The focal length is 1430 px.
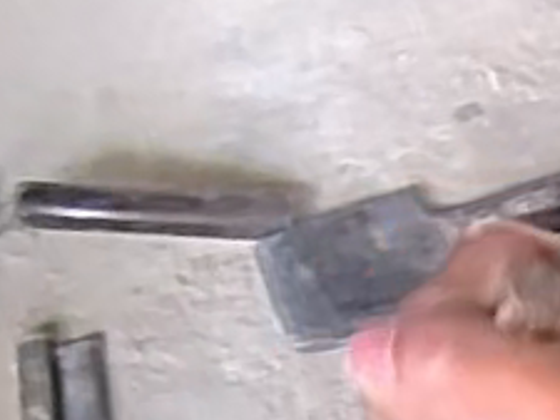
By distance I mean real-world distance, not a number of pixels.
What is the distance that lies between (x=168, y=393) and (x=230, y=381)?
31 millimetres

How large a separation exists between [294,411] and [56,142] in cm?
21.0

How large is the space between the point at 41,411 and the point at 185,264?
0.348 feet

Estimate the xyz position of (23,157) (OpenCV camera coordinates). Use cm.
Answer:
(-13.9, -2.8, 77.6)

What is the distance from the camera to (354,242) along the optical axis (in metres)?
0.696

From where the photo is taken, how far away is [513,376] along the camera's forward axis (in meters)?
0.352

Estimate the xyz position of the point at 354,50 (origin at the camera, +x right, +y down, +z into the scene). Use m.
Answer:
(0.041, -0.087, 0.777)

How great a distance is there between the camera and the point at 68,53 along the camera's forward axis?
2.651 feet

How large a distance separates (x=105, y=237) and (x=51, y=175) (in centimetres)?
5.6

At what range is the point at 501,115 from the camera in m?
0.748

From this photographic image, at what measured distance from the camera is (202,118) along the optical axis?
77.7 cm

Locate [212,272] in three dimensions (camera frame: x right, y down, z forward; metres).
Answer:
(-0.034, 0.031, 0.725)

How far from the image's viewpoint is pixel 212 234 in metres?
0.718

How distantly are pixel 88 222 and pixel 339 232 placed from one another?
0.124m

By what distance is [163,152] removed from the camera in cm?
76.8

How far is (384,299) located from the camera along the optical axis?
0.668 m

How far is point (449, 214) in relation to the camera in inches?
27.73

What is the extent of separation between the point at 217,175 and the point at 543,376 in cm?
41.5
